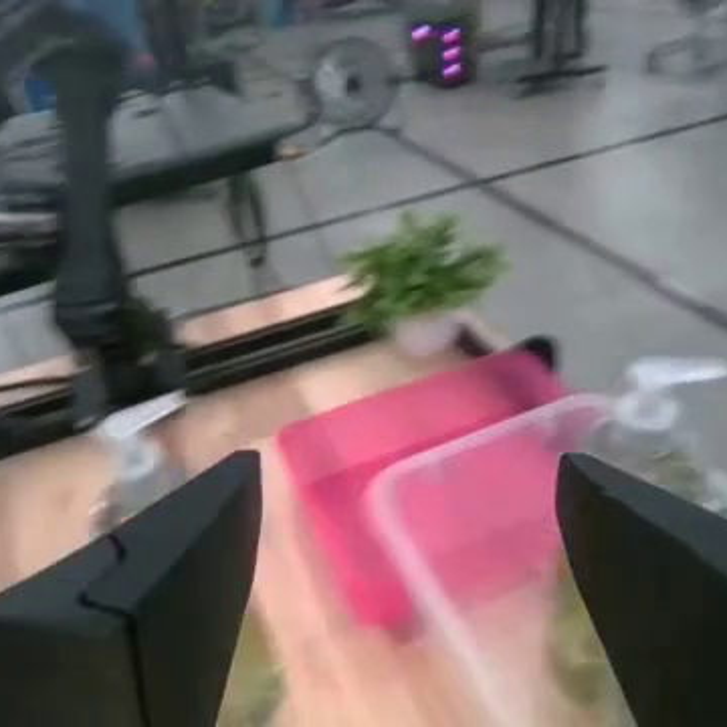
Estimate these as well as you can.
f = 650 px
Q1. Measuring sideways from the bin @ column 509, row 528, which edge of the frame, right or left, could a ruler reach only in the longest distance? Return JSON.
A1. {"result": "left"}

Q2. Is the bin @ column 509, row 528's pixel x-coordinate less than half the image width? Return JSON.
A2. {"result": "no"}

